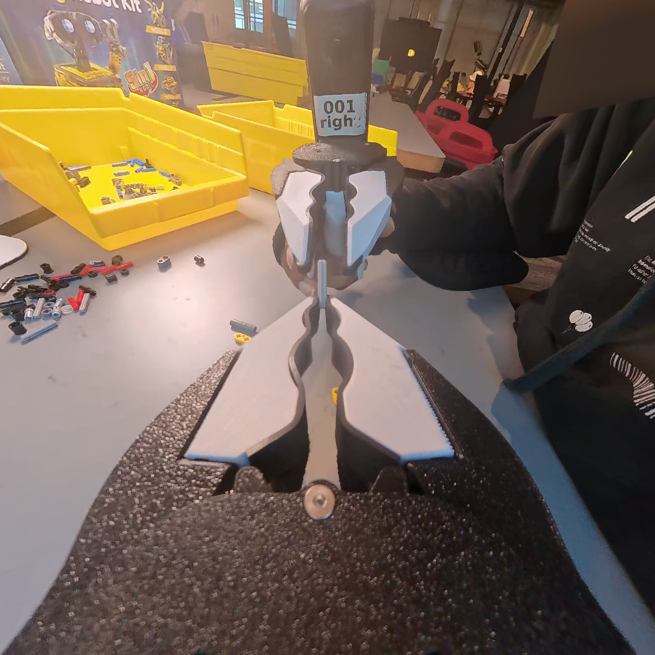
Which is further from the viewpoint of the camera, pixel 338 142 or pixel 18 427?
pixel 338 142

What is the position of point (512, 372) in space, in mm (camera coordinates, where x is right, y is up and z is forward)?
(176, -43, 261)

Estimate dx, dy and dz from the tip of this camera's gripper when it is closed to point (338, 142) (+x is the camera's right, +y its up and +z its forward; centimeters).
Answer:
(0.9, 13.9, 7.5)

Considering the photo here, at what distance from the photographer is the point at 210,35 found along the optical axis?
0.77 meters

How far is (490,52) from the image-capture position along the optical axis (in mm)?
4124

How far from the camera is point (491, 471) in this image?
0.200 ft

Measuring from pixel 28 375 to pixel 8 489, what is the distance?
8.2cm

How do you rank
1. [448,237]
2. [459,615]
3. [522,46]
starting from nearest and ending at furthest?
[459,615], [448,237], [522,46]

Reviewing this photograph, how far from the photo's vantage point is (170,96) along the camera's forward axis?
53.8 centimetres

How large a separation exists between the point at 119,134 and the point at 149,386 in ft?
1.67

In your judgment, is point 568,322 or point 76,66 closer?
point 568,322

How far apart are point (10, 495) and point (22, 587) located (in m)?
0.05

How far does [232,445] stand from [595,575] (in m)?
0.23

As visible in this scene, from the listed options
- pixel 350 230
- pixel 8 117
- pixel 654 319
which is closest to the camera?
pixel 350 230

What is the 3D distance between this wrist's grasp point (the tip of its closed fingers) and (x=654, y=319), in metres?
0.19

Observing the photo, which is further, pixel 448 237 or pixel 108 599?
pixel 448 237

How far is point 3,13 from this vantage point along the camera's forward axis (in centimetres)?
34.4

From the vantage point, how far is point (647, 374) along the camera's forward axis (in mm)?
156

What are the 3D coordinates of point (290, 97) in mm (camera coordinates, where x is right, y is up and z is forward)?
(-110, 683, 814)

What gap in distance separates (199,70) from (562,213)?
40.29 inches

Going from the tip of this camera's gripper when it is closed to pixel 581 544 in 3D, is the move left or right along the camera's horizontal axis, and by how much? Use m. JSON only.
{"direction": "right", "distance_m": 0.154}

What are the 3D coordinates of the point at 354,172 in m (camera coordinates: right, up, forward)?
(0.020, 0.113, 0.201)

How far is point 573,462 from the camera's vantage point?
192 millimetres

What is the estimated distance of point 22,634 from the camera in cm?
4.2

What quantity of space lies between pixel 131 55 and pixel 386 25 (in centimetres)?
497.3

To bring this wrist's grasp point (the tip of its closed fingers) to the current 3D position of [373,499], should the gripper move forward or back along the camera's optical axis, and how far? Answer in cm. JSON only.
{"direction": "back", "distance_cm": 10.1}

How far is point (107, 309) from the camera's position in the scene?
249mm
